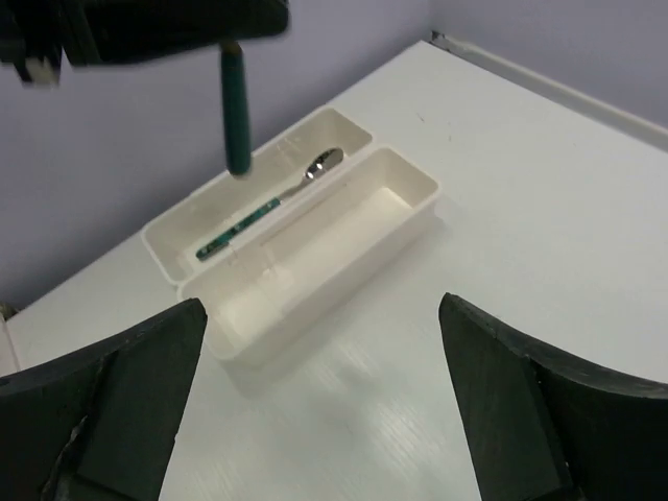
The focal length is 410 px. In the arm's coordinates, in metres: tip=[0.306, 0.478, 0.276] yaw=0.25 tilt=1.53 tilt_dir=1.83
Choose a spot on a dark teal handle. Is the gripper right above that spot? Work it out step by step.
Dark teal handle: pixel (233, 72)
Where the gripper would land: (378, 451)
Gap right in the image ≈ -0.041 m
Gap up in the image ≈ 0.121 m
Image right, in the arm's axes = (cos(yaw), sin(yaw)) = (cos(0.25), sin(0.25)) = (0.969, 0.247)
Image up, in the arm's axes = (-sin(yaw), cos(yaw)) = (-0.247, 0.969)
Move = gap right × image right + gap up × image up = -0.041 × (0.969, 0.247) + 0.121 × (-0.247, 0.969) = (-0.070, 0.107) m
New position = tip + move = (0.306, 0.478) + (-0.070, 0.107) = (0.236, 0.585) m
Distance to move = √((-0.070)² + 0.107²) = 0.128 m
Lined up (within 0.02 m)? 0.128 ≥ 0.02, so no
